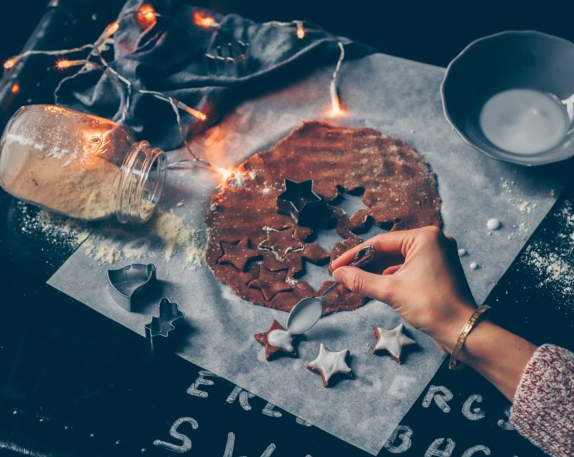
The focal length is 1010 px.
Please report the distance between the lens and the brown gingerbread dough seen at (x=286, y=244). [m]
Approx. 1.011 m
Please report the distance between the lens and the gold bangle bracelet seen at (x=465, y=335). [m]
Approx. 0.894 m
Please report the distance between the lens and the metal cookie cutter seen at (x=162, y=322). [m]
Approx. 0.962 m
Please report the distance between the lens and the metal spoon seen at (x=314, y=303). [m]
Approx. 0.964 m
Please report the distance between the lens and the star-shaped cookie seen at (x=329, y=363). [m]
Approx. 0.942 m
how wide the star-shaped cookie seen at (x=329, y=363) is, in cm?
Approx. 4.0 cm
